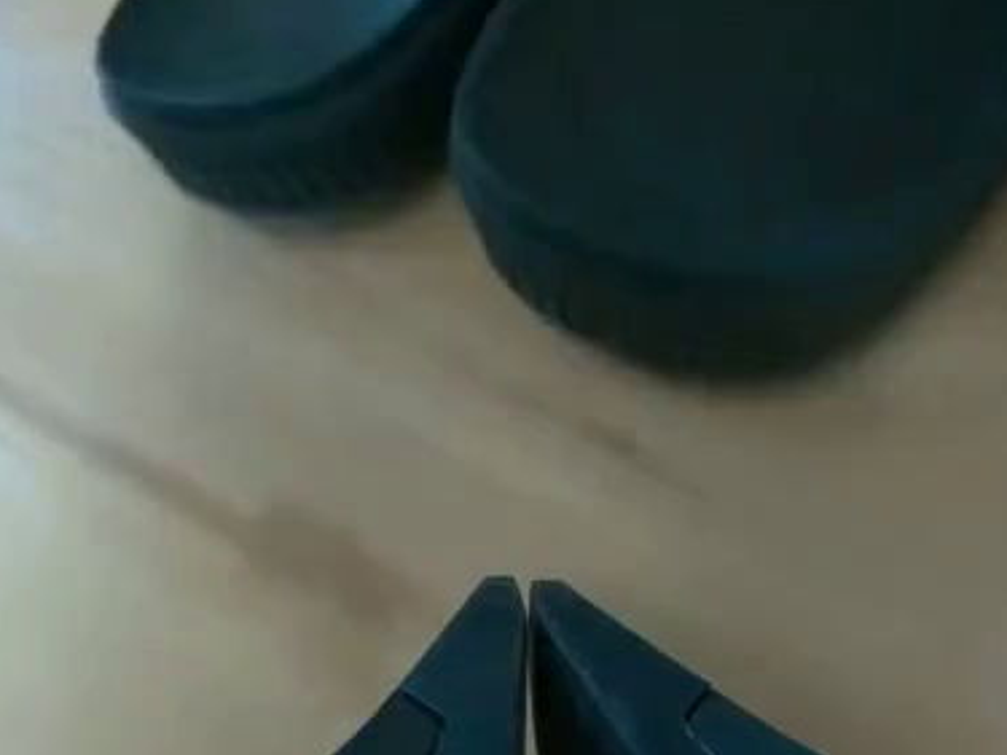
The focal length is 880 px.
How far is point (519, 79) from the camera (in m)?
0.132
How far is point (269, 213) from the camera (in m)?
0.182
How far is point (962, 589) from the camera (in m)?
0.115
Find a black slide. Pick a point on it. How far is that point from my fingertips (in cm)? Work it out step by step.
Where the fingertips would meet: pixel (548, 622), depth ~ 10.9 cm
Black slide: pixel (742, 146), depth ~ 11.8 cm
Forward = object depth - fingertip depth = 11.8 - 10.9 = 0.9 cm
Right of the fingertips ~ 2.7 cm
Down from the fingertips ~ -6.3 cm
Straight-line distance = sqrt(forward**2 + right**2 + down**2) = sqrt(0.9**2 + 2.7**2 + (-6.3)**2) = 6.9 cm
